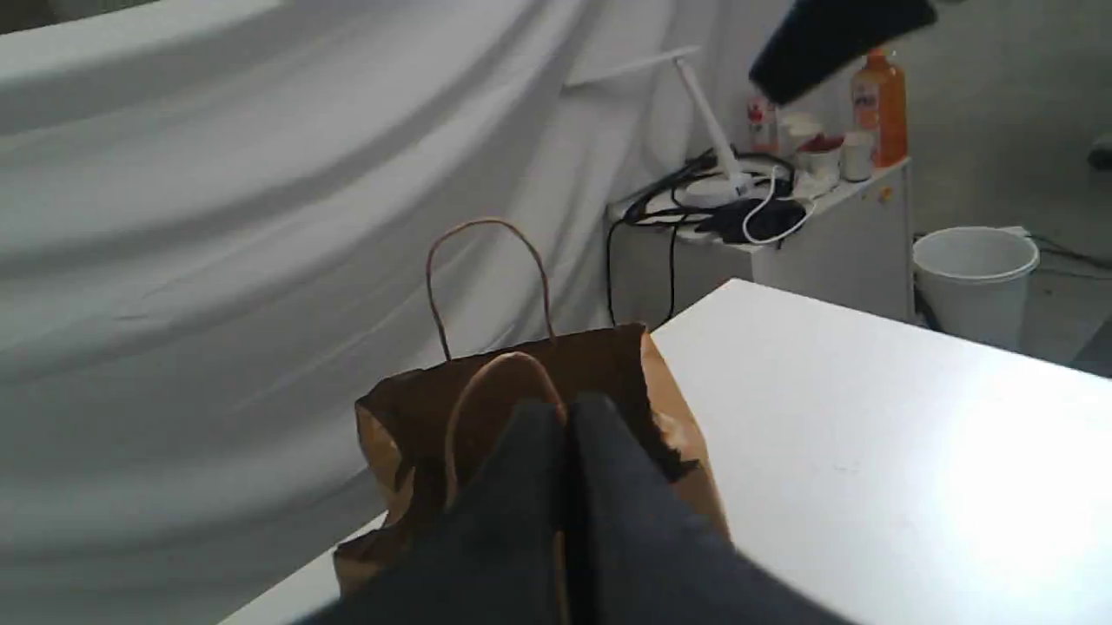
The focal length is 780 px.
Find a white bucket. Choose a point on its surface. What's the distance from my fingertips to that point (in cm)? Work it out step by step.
Where the fingertips would meet: pixel (558, 456), depth ~ 12.2 cm
White bucket: pixel (975, 278), depth ~ 193.0 cm
Forward = object depth - fingertip depth = 193.0 - 12.2 = 180.8 cm
Right of the fingertips ~ 104.6 cm
Down from the fingertips ~ -0.2 cm
Straight-line distance = sqrt(forward**2 + right**2 + down**2) = sqrt(180.8**2 + 104.6**2 + (-0.2)**2) = 208.9 cm
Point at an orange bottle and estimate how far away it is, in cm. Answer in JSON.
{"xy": [879, 108], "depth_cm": 170.7}
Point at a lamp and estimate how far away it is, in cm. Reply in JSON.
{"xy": [709, 129], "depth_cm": 167.4}
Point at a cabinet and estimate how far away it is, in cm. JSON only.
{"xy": [835, 243], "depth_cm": 174.7}
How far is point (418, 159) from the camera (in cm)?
131.9
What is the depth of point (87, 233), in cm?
100.5
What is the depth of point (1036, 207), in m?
2.849
